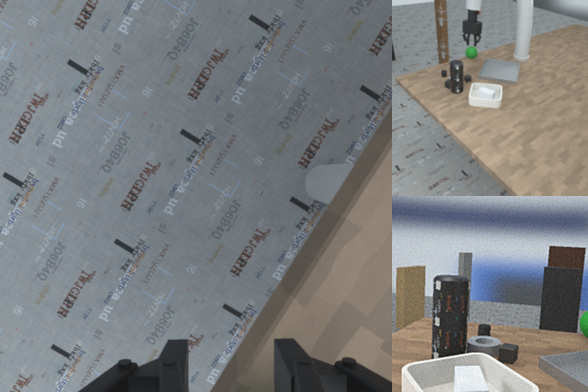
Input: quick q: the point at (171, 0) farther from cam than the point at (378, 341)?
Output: yep
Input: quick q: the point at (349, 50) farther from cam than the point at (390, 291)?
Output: yep
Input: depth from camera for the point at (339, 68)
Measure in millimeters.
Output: ~904 mm
